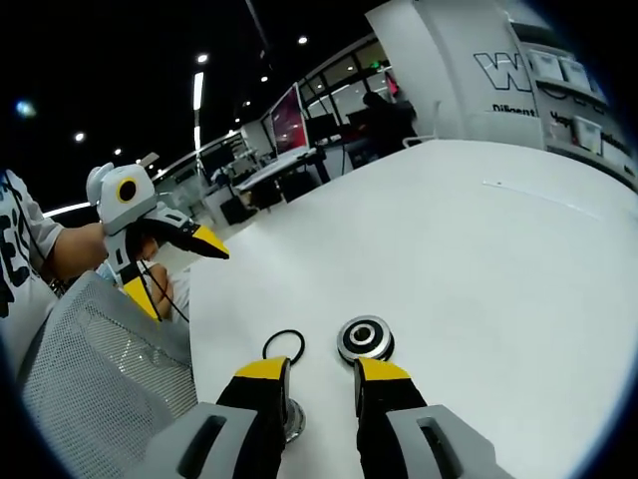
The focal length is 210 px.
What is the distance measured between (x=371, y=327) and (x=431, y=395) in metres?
0.070

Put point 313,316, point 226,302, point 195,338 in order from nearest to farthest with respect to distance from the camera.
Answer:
point 313,316, point 195,338, point 226,302

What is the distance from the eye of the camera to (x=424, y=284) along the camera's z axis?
0.190m

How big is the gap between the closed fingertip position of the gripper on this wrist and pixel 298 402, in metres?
0.057

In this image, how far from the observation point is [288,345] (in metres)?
0.186

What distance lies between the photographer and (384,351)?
13.5 cm

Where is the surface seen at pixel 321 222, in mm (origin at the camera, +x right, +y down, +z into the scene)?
(0, -62, 398)

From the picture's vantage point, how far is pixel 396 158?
693 mm

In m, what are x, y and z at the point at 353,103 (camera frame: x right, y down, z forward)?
(0.544, -2.571, 2.878)

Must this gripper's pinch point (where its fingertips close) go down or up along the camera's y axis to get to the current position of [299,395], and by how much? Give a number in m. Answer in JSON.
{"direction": "down", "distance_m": 0.049}

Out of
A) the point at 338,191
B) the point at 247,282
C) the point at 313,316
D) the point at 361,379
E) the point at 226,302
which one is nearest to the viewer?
the point at 361,379

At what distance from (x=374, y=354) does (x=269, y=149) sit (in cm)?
510.8

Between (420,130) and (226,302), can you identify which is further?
(420,130)

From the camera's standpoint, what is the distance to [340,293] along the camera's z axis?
0.729 feet

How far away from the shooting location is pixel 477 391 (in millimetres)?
90

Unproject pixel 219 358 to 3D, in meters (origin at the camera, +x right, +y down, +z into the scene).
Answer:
(-0.112, 0.115, 0.194)

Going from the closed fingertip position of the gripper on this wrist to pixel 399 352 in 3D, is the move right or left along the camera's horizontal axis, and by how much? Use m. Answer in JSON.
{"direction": "right", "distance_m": 0.056}

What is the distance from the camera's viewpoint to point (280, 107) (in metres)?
0.629

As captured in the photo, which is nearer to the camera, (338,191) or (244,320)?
(244,320)

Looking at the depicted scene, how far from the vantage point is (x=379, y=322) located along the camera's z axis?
0.501ft

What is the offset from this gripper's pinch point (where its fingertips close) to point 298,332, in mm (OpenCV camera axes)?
(-26, 14, 68)

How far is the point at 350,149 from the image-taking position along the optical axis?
1.755 m

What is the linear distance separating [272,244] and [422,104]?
2338 millimetres

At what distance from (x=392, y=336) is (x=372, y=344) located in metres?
0.020

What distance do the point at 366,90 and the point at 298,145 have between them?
10.171 feet

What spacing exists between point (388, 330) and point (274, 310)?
5.43 inches

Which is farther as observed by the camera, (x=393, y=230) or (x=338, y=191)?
(x=338, y=191)
